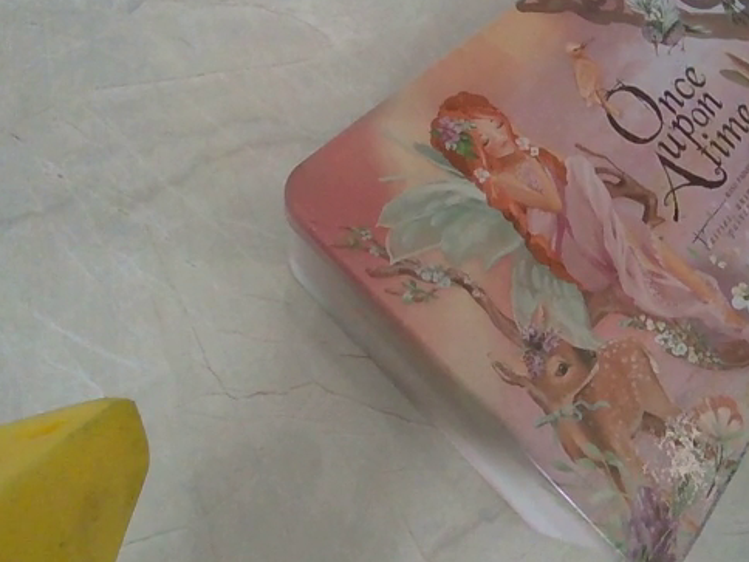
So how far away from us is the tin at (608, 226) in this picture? The camera is 229 millimetres from the tin at (608, 226).
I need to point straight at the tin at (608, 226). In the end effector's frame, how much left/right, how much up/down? To center the tin at (608, 226) on the tool axis, the gripper moves 62 millimetres to the right and 38 millimetres down.
